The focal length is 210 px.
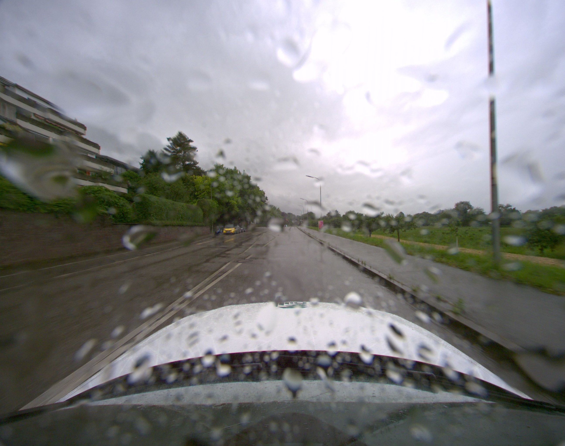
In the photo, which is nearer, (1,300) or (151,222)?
(1,300)

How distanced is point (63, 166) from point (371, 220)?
44.5 m

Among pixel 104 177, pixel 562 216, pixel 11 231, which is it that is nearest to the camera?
pixel 11 231

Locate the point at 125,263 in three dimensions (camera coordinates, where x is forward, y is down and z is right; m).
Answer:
(8.37, 1.63, -6.39)

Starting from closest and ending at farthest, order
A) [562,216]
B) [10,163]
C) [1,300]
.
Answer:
[1,300], [562,216], [10,163]

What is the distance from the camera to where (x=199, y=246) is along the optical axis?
14444mm

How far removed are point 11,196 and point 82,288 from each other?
222 inches

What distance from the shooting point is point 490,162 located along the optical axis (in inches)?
208

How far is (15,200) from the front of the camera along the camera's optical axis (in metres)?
7.44

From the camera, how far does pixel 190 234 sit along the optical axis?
79.1 feet

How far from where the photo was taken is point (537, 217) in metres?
15.1

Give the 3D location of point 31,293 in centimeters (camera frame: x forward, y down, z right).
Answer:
(485, 163, -586)

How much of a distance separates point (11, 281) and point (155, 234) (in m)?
10.8

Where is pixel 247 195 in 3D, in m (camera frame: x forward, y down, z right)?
(46.56, -5.62, -8.51)

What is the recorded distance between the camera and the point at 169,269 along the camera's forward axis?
282 inches

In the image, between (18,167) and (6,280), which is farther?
(18,167)

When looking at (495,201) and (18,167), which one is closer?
(495,201)

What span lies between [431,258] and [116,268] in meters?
10.9

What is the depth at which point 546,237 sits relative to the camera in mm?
12576

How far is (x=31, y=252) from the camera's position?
315 inches

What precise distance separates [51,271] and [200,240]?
11.2 metres

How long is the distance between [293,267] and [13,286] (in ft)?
23.6

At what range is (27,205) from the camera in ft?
25.4
